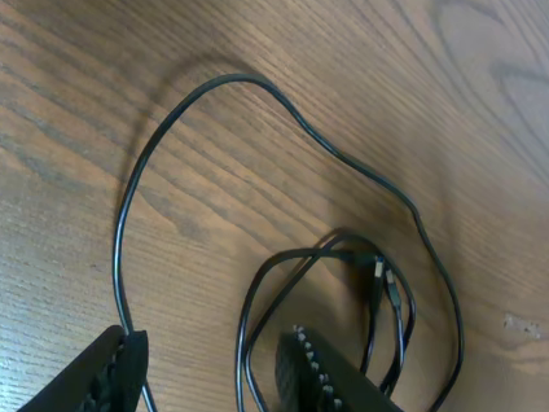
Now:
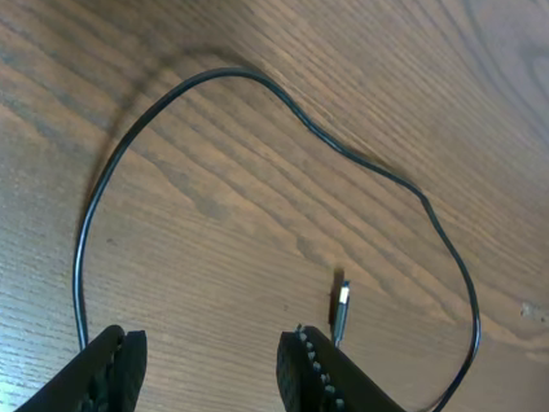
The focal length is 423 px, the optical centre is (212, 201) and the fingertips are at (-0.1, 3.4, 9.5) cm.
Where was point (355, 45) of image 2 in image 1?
[331, 70]
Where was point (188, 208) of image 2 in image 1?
[170, 231]
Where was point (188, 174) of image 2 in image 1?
[169, 198]
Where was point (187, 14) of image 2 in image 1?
[165, 45]
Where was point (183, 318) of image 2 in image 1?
[167, 340]
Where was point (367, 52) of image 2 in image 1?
[343, 76]
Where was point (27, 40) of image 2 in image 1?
[9, 74]
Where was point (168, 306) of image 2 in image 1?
[153, 329]
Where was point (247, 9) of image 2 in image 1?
[225, 38]
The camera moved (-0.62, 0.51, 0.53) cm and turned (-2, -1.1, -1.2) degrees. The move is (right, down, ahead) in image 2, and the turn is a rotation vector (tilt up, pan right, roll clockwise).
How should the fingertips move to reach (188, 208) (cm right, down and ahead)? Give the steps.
In image 1: (170, 231)
Lens distortion: small
Corrected for the turn = (170, 231) rotated by (2, 1.1, 1.2) degrees = (178, 215)
Parallax in x = 178 − 188 = -10 px
Pixels from centre = 178 − 212 = -34 px
Depth = (focal length × move right − pixels from centre × move ahead) / parallax = (423 × (-0.62) − (-34) × 0.53) / (-10) = (-262.26 − (-18.02)) / (-10) = -244.24 / (-10) = 24.4 cm
Right of the camera = (x − centre x) × depth / focal length = (188 − 212) × 24.4 / 423 = -1.4 cm
Down from the camera = (y − centre y) × depth / focal length = (208 − 201) × 24.4 / 423 = 0.4 cm
Offset = (right, down, depth) − fingertips = (-1.4, 0.4, 24.4) − (-0.1, 3.4, 9.5) = (-1.3, -3.0, 14.9) cm
Between the fingers? no
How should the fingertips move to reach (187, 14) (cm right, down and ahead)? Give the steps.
In image 1: (165, 45)
Lens distortion: small
Corrected for the turn = (165, 45) rotated by (2, 1.1, 1.2) degrees = (176, 27)
Parallax in y = 27 − 14 = 13 px
Pixels from centre = 27 − 201 = -174 px
Depth = (focal length × move down − pixels from centre × move ahead) / parallax = (423 × 0.51 − (-174) × 0.53) / 13 = (215.73 − (-92.22)) / 13 = 307.95 / 13 = 23.7 cm
Right of the camera = (x − centre x) × depth / focal length = (187 − 212) × 23.7 / 423 = -1.4 cm
Down from the camera = (y − centre y) × depth / focal length = (14 − 201) × 23.7 / 423 = -10.5 cm
Offset = (right, down, depth) − fingertips = (-1.4, -10.5, 23.7) − (-0.1, 3.4, 9.5) = (-1.3, -13.9, 14.2) cm
Between the fingers? no
